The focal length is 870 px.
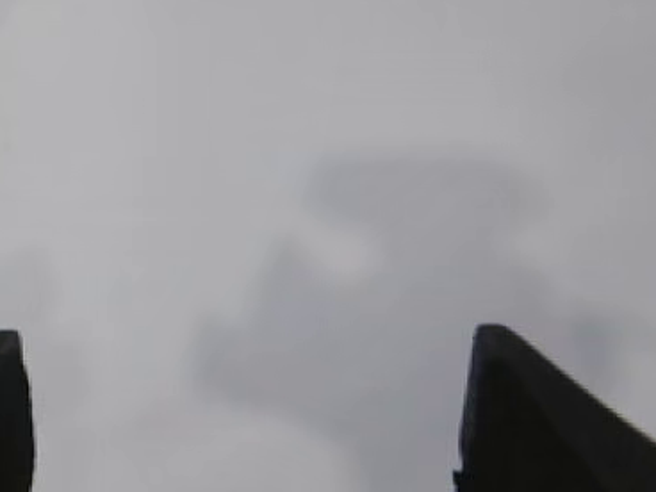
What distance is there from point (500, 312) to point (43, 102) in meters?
0.226

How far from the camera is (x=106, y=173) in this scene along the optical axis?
1.237 feet

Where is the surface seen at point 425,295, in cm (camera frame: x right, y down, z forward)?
(3.7, 1.9, 34.6)

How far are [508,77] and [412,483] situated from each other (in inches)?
7.69

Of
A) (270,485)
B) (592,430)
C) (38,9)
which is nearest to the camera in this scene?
(592,430)

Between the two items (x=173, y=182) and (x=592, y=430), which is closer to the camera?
(x=592, y=430)

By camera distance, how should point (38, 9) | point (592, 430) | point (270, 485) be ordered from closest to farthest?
point (592, 430) → point (270, 485) → point (38, 9)

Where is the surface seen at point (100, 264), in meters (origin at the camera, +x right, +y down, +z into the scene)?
(-0.093, 0.008, 0.352)

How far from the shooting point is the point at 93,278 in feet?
1.144

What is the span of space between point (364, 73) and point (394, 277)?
4.35 inches

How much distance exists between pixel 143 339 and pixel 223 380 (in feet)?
0.118

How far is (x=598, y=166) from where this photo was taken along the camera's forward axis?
38.0cm

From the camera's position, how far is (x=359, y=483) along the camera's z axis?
1.006 feet

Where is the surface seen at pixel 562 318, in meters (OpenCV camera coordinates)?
(0.087, 0.027, 0.341)

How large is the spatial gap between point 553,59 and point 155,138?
0.614 feet

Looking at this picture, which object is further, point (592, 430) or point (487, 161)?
point (487, 161)

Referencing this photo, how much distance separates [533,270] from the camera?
35.2cm

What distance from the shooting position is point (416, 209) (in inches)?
14.48

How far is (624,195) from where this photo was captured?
371mm

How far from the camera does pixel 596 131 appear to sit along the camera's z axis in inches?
15.38

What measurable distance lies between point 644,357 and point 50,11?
0.317m

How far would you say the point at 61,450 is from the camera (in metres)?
0.312

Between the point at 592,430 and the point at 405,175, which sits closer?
the point at 592,430
